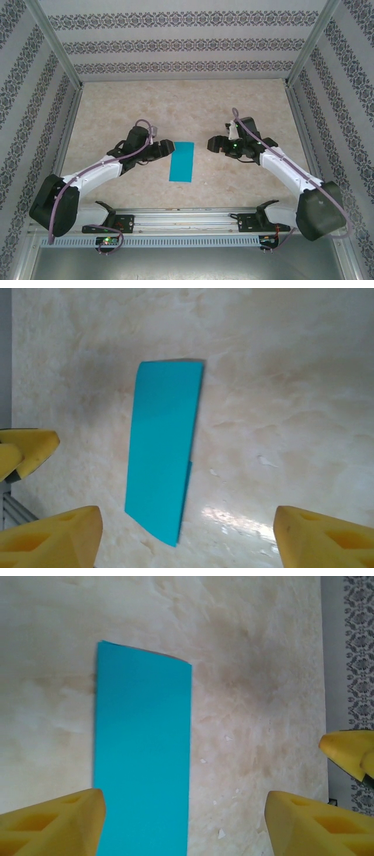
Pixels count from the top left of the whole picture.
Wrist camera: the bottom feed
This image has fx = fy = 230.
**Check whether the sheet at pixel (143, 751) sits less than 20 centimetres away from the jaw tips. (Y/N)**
Y.

